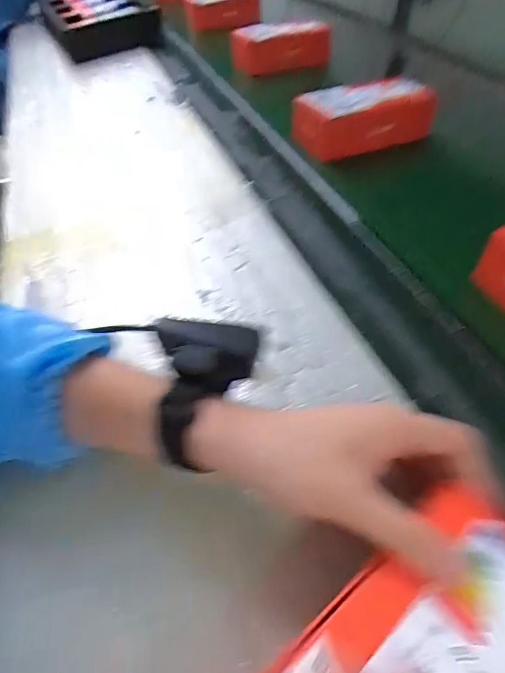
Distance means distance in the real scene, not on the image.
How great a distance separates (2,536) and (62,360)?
0.389 feet

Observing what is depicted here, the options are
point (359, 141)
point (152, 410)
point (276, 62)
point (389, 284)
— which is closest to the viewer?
point (152, 410)

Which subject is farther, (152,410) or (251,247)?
(251,247)

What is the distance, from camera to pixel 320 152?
0.604 metres

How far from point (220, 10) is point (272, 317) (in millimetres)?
1002

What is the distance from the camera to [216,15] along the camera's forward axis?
1046 mm

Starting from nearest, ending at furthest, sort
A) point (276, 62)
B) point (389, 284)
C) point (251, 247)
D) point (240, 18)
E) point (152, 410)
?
1. point (152, 410)
2. point (389, 284)
3. point (251, 247)
4. point (276, 62)
5. point (240, 18)

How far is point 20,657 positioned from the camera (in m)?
0.227

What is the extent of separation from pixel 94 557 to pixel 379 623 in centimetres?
17.6

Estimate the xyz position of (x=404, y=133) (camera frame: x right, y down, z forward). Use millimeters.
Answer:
(211, -282, 575)

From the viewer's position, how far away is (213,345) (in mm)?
266

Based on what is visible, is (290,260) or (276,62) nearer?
(290,260)

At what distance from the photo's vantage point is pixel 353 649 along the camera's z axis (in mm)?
177

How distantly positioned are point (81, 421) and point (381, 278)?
0.970 feet

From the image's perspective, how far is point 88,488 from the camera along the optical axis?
0.941 feet

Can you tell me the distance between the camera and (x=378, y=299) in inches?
15.35

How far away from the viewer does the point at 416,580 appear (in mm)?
188

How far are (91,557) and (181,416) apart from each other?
117mm

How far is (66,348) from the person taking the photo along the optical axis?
0.264 meters

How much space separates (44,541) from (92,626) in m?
0.061

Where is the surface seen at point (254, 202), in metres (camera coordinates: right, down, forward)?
(0.002, -0.165, 0.509)

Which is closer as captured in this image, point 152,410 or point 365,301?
point 152,410

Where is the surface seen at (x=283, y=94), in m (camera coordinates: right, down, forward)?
(0.074, -0.567, 0.973)
